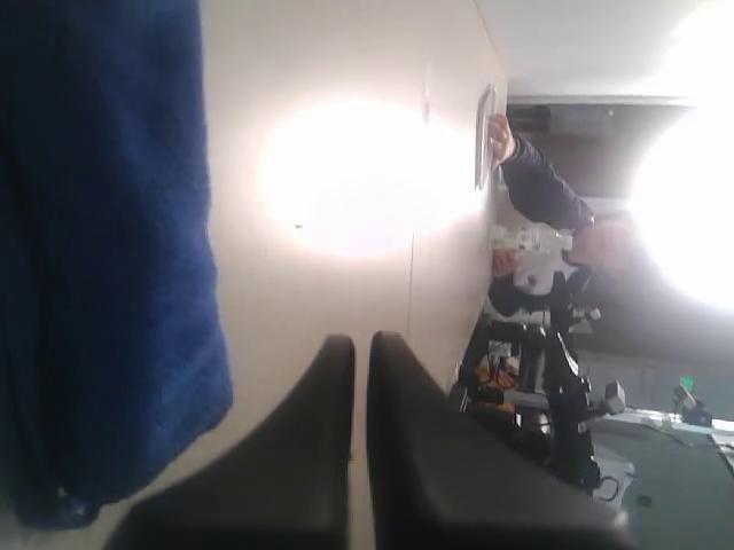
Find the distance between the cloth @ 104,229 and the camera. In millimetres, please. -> 133
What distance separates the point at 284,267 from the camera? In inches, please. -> 12.3
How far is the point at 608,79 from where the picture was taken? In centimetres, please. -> 149.4
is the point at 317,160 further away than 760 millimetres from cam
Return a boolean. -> false
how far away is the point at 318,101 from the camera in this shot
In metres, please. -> 0.344
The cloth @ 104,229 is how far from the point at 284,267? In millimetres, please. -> 180
